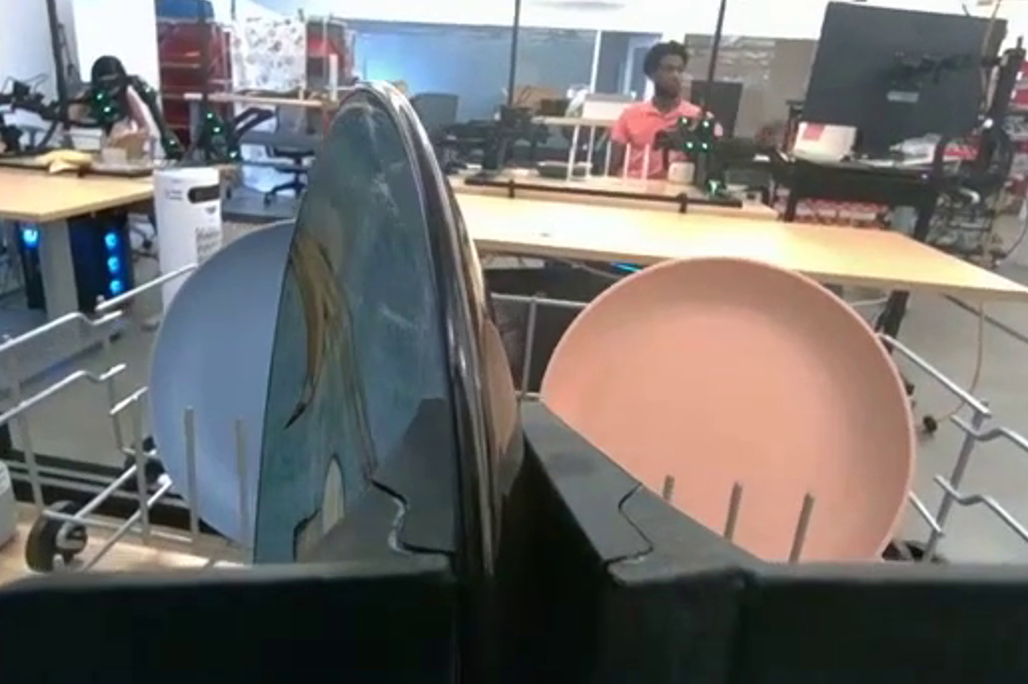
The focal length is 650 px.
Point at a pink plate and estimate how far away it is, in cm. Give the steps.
Pixel: (723, 379)
Opposite edges: (600, 297), (904, 499)
Apparent size = sqrt((904 - 600)**2 + (499 - 297)**2) = 365 px
Real size ~ 19.0 cm
Distance from the camera = focal length * real size / apparent size = 650 * 19.0 / 365 = 33.8 cm
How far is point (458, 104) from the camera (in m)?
4.401
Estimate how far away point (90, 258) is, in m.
3.094
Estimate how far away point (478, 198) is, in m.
2.307
